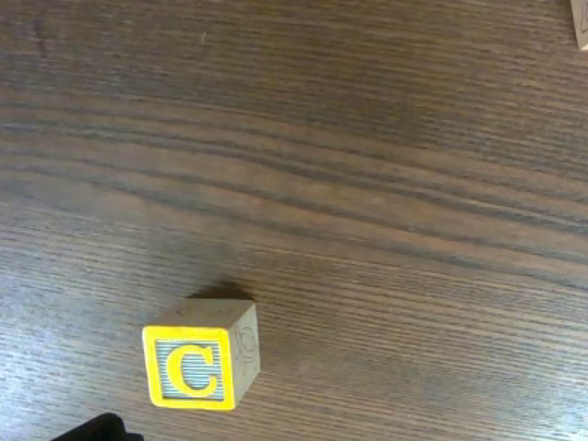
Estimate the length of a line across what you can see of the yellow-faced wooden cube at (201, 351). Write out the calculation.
True size ≈ 3.8 cm
Edge pixels: (201, 300), (201, 408)
Size in pixels = 408 − 300 = 108 px
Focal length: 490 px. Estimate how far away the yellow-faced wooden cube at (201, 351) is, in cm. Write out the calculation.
Depth = focal length × true size ÷ size in pixels = 490 × 3.8 ÷ 108 = 17.2 cm
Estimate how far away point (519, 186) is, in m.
0.166
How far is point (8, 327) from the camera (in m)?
0.197
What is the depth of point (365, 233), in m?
0.174
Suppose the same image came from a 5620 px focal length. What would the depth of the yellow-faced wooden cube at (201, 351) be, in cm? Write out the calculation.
Depth = focal length × true size ÷ size in pixels = 5620 × 3.8 ÷ 108 = 197.7 cm
